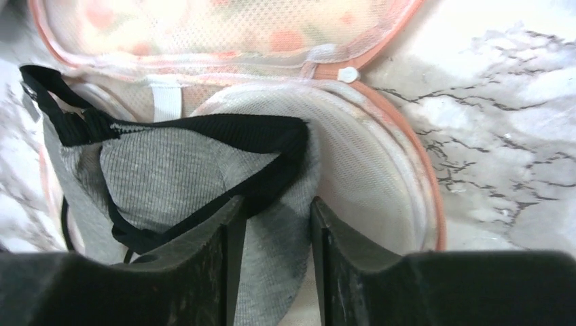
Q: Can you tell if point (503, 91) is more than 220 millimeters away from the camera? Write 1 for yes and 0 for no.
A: 0
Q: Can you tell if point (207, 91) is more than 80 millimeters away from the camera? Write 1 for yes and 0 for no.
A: 1
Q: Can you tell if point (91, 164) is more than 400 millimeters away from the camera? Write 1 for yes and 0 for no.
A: 0
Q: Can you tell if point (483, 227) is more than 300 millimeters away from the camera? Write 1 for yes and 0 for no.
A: 0
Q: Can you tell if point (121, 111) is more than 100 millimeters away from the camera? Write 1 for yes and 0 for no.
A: 1
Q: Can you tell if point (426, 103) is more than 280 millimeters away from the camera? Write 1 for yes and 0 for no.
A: 0
